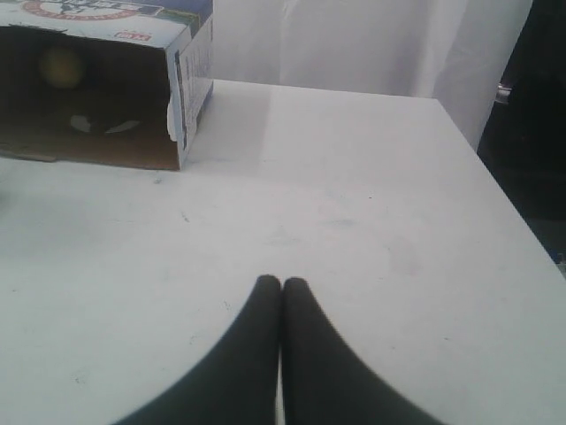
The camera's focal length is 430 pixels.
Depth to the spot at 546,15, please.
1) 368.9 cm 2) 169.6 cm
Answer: 2)
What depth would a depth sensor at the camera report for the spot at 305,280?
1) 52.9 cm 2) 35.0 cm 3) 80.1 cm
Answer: 2)
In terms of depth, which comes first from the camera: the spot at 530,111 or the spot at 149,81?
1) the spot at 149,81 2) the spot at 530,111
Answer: 1)
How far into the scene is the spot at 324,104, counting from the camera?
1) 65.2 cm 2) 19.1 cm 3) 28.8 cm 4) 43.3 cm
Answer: 1)
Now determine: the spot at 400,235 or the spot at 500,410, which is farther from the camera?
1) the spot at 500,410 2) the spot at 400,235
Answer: 2)
